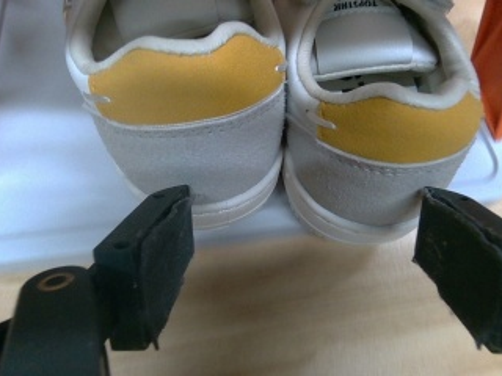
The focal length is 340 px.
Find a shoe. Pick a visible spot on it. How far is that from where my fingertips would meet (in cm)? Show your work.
Where the fingertips would meet: at (302, 210), depth ~ 11.4 cm
Shoe: at (176, 63), depth ~ 7.1 cm
Ahead = object depth - fingertip depth = 7.1 - 11.4 = -4.3 cm
Right of the fingertips ~ -3.0 cm
Down from the fingertips ~ -3.4 cm
Distance = sqrt(ahead**2 + right**2 + down**2) = sqrt((-4.3)**2 + (-3.0)**2 + (-3.4)**2) = 6.2 cm
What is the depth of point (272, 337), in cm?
12.8
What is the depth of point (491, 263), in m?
0.069
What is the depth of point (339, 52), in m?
0.090
